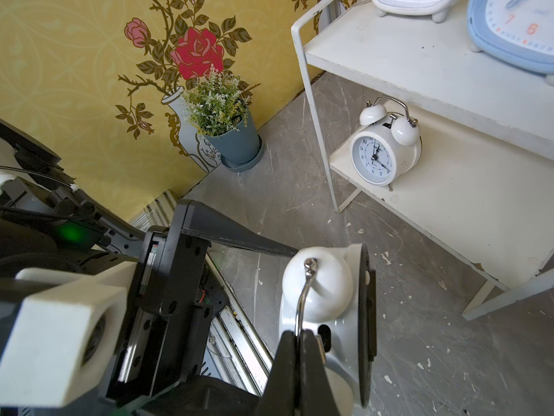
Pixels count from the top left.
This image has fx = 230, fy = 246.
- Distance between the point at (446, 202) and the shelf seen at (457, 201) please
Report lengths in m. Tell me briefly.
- Estimated: 0.013 m.
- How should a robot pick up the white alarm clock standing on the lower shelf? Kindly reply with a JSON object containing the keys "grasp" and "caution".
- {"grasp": "Grip the top handle or the sides of the body gently", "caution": "Avoid pressing on the clock face or striking the shelf above"}
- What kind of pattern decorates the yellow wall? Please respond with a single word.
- Floral
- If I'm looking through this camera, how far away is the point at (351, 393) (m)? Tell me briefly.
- The point at (351, 393) sits about 0.101 m away.
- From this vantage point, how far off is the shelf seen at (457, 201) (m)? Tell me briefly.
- About 0.295 m.
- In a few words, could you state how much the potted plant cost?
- The photo cannot show its price.
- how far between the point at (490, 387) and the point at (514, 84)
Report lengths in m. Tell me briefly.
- Best guess: 0.385 m.
